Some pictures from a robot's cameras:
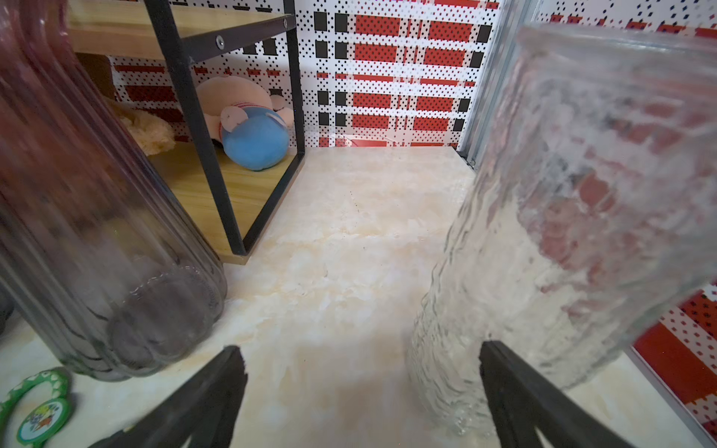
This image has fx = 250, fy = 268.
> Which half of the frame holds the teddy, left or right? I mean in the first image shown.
left
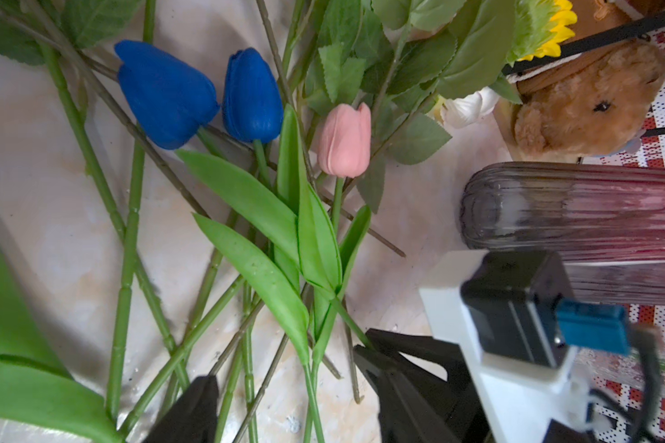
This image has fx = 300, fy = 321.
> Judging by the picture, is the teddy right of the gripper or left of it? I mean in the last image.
right
